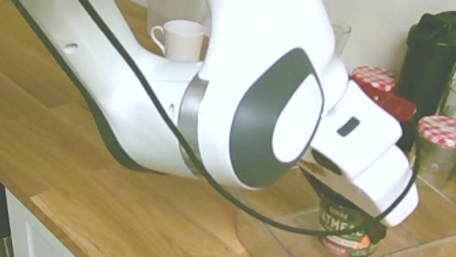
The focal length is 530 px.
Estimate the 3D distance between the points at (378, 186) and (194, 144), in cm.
17.5
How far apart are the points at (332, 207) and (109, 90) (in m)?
0.346
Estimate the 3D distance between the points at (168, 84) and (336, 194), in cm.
31.8
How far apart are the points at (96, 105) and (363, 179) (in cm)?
23.3
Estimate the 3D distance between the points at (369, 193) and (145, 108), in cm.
20.4
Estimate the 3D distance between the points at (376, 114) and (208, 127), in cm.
16.5
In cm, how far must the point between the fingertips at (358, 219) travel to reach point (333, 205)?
3.5
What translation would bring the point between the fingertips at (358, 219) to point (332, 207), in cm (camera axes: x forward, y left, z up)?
2.0, 2.5, 1.4
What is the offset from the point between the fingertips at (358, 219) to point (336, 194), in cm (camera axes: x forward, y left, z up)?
1.2, 2.2, 2.9
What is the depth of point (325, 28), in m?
0.411
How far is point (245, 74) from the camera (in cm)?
36.9
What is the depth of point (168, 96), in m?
0.401
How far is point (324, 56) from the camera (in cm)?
41.9
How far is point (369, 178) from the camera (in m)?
0.454
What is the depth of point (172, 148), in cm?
40.5
